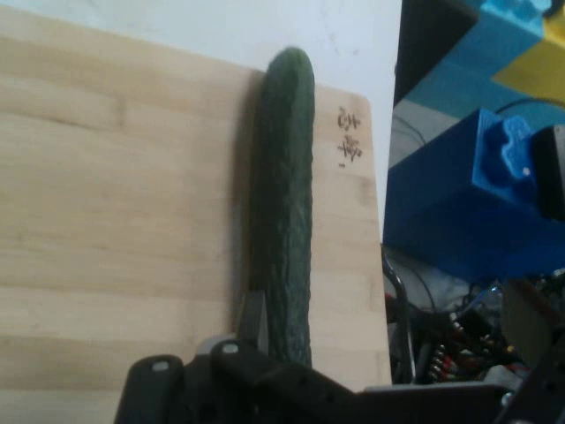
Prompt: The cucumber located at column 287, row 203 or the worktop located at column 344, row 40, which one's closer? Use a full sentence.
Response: Looking at the worktop located at column 344, row 40 and the cucumber located at column 287, row 203, the camera sits closer to the cucumber.

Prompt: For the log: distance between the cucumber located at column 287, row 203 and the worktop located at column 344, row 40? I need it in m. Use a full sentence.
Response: The segment joining the cucumber located at column 287, row 203 and the worktop located at column 344, row 40 has a length of 0.197 metres.

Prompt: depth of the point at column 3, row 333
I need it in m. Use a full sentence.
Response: In this image, the depth of the point at column 3, row 333 is roughly 0.260 metres.

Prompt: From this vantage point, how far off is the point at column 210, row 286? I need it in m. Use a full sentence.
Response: The point at column 210, row 286 has a depth from the camera of 0.311 metres.

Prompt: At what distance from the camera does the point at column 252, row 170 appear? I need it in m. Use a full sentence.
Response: In this image, the depth of the point at column 252, row 170 is roughly 0.331 metres.

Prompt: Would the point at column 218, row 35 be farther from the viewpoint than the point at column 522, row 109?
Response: No.

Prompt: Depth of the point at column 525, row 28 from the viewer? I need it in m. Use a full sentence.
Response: Seen from the camera, the point at column 525, row 28 lies at a depth of 0.976 metres.

